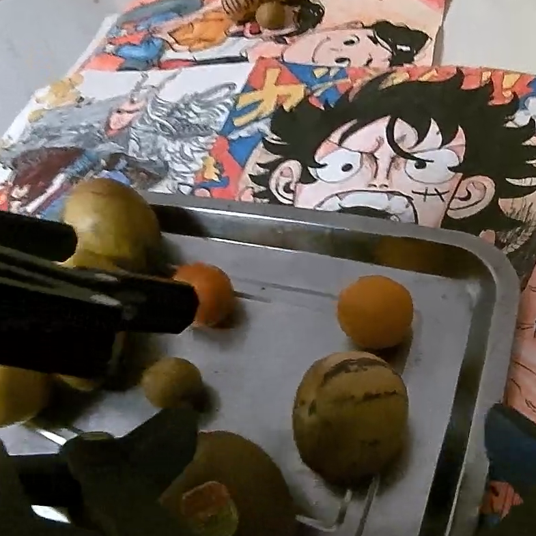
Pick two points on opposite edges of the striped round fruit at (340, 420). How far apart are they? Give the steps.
Real size: about 4.6 cm
Endpoints: (291, 420), (407, 420)
Apparent size = 407 - 291 = 116 px
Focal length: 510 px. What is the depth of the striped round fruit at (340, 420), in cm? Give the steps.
Depth = focal length * real size / apparent size = 510 * 4.6 / 116 = 20.2 cm
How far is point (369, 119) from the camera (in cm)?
33.4
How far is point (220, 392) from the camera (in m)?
0.247
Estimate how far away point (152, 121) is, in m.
0.378
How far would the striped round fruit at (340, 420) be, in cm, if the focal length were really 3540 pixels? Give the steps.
Depth = focal length * real size / apparent size = 3540 * 4.6 / 116 = 140.4 cm
